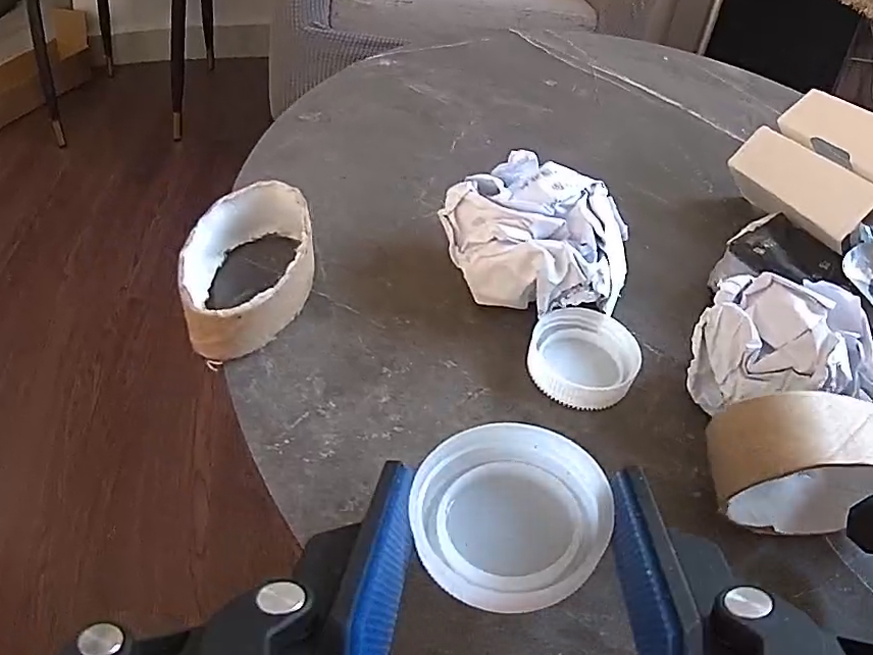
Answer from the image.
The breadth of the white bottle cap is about 31 millimetres.
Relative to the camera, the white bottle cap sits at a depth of 177 millimetres.
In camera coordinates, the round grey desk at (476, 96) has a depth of 299 millimetres.
